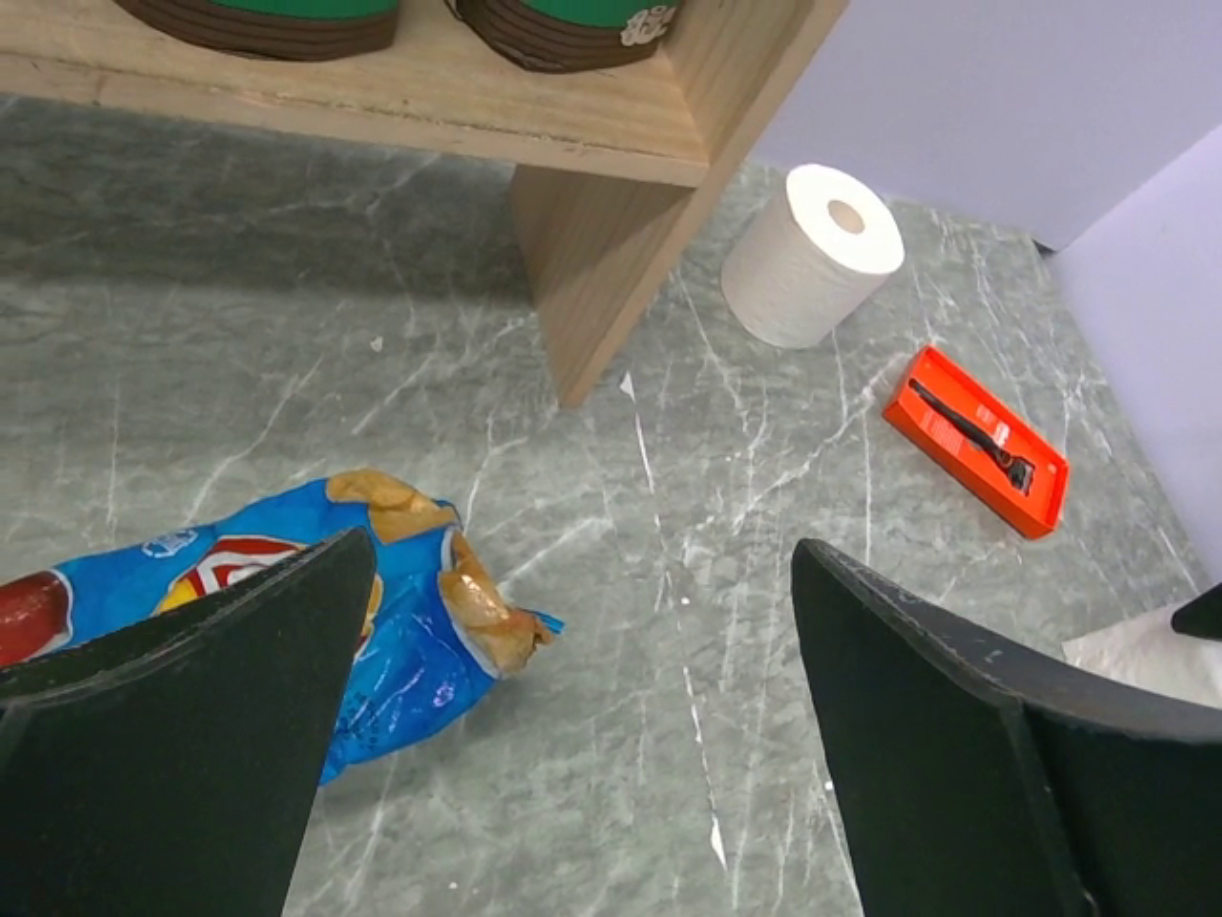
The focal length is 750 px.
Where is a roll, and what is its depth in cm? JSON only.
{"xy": [821, 249], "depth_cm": 54.7}
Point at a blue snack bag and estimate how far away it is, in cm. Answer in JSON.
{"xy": [443, 635], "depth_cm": 31.4}
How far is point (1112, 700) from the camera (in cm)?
7.1
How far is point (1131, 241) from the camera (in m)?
0.852
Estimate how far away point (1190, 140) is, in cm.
79.5
